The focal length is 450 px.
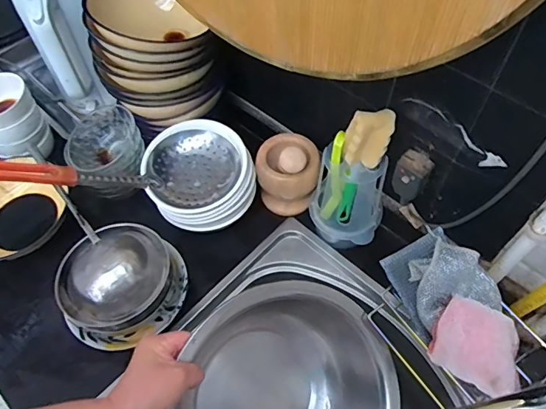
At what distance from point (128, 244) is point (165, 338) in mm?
248

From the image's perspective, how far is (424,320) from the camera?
514 mm

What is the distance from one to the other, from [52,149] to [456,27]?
764 millimetres

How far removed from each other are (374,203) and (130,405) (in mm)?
410

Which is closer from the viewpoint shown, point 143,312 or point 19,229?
point 143,312

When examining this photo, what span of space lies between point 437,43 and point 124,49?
17.44 inches

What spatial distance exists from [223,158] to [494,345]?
467 mm

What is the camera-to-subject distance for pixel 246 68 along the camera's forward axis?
70.1cm

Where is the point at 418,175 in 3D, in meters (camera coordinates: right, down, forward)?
(0.187, -0.037, 0.576)

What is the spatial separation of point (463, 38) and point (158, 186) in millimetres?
478

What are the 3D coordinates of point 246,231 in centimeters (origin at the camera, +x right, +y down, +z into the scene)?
(-4.6, 4.7, 78.6)

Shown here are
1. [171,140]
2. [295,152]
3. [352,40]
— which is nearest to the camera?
[352,40]

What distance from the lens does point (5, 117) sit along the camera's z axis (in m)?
0.745

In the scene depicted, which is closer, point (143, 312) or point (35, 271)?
point (143, 312)

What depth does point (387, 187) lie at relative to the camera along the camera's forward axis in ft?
2.145

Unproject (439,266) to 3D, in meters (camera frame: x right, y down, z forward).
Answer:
(0.189, 0.070, 0.507)

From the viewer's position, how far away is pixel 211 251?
31.07 inches

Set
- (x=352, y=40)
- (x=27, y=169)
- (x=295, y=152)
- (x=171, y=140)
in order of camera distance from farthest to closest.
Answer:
1. (x=171, y=140)
2. (x=295, y=152)
3. (x=27, y=169)
4. (x=352, y=40)

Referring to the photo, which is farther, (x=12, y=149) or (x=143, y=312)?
(x=12, y=149)

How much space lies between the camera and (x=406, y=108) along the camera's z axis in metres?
0.569

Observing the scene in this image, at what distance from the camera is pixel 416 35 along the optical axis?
0.378 m

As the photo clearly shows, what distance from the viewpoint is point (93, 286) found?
0.625 metres

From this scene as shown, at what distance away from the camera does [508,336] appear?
497 millimetres
